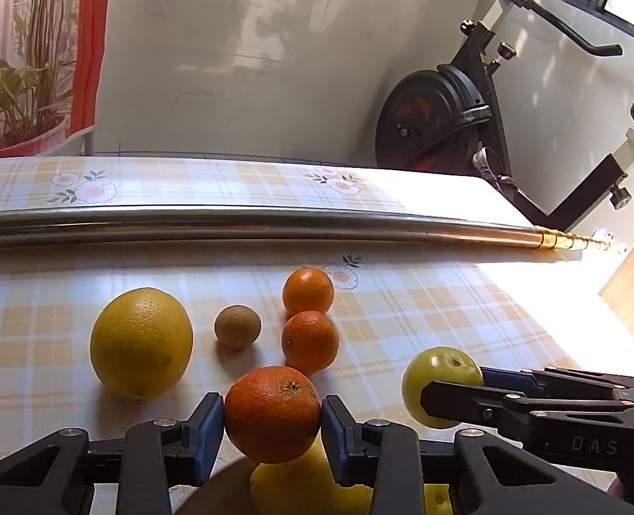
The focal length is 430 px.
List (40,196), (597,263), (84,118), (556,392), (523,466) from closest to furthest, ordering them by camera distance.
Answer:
(523,466), (556,392), (40,196), (597,263), (84,118)

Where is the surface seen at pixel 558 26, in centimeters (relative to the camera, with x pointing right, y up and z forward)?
(76.9, 73.4, 105.1)

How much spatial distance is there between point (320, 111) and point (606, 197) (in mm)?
1039

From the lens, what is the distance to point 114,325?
0.191 m

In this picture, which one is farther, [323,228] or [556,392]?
[323,228]

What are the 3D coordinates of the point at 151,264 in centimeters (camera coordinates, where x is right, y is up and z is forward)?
(-12.1, -0.4, 29.9)

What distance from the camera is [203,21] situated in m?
1.159

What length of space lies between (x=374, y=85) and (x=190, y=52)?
685mm

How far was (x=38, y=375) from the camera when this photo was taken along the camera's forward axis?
20.1 centimetres

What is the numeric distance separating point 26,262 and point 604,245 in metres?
0.817

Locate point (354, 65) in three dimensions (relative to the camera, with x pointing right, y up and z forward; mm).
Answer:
(149, 699, 1455)

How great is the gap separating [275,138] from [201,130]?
11.07 inches

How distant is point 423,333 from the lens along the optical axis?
0.335 meters

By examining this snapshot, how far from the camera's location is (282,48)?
4.345 feet

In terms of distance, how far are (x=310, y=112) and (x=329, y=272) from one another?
4.241 ft

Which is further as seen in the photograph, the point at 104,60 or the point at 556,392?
the point at 104,60

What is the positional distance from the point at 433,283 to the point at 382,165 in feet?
3.811

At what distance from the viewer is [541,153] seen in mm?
1236

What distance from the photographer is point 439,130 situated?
4.054ft

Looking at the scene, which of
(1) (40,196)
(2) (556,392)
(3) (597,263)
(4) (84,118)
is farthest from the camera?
(4) (84,118)

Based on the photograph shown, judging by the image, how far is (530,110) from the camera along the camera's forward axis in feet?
4.134

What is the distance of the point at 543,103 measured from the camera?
3.995ft

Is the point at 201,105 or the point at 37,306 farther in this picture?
the point at 201,105
